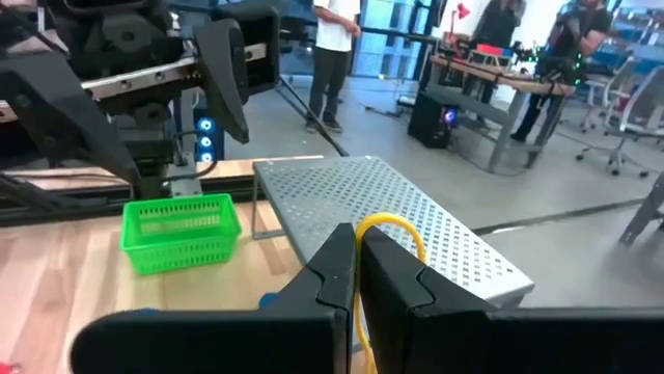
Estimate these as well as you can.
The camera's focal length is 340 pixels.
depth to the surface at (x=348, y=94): 487 centimetres
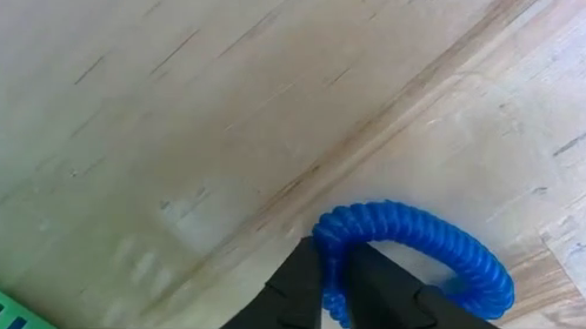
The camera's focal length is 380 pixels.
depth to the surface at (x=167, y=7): 8 centimetres
